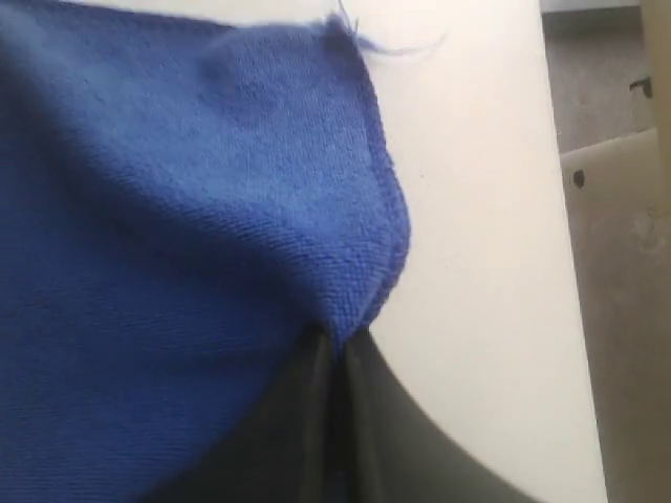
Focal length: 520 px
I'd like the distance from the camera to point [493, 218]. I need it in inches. 8.0 inches.
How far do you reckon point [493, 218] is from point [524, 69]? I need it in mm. 60 millimetres.
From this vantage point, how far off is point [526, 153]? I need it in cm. 20.5 centimetres.
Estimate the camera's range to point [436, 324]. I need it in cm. 19.9 centimetres.
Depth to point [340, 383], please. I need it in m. 0.101 metres.
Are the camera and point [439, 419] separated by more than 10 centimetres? Yep.
